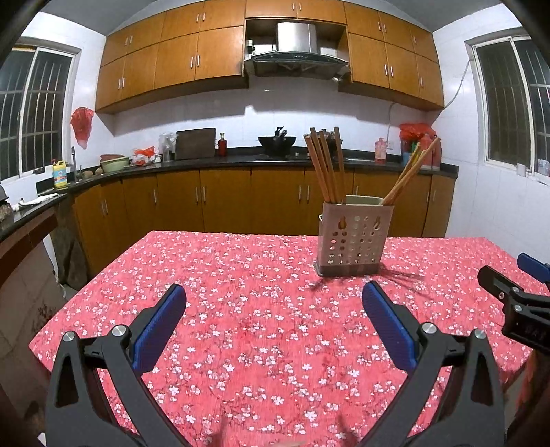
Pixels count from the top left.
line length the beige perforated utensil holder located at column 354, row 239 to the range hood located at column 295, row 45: 183.5 cm
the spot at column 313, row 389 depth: 17.3 cm
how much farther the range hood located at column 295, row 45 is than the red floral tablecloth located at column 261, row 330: 107.5 cm
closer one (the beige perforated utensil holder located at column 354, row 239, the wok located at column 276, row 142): the beige perforated utensil holder
